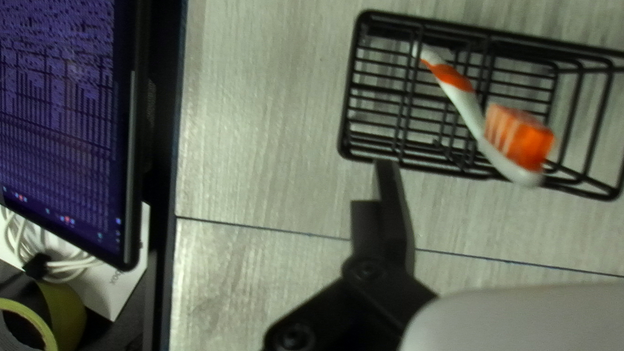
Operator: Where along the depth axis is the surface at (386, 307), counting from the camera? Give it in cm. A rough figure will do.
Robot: 10 cm
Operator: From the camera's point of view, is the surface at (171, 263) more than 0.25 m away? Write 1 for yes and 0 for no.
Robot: 1
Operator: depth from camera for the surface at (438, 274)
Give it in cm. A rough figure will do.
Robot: 31 cm
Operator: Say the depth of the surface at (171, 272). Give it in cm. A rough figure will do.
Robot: 33 cm
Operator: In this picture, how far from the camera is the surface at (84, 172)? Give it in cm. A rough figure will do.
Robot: 32 cm
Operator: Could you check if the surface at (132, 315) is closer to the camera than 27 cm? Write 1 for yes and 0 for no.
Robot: 0
